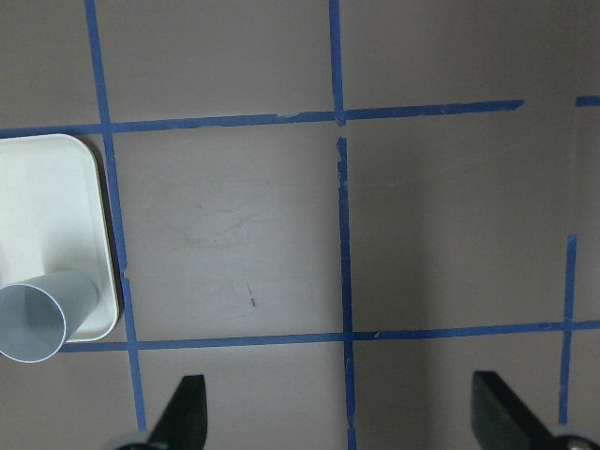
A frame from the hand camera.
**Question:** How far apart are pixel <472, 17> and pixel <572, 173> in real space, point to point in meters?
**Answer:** Around 0.191 meters.

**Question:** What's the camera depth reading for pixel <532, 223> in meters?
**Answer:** Pixel <532, 223> sits about 0.460 meters away.

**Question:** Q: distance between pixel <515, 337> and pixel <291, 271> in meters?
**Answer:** Roughly 0.261 meters in a straight line.

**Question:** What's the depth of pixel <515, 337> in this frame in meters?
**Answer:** Somewhere near 0.483 meters.

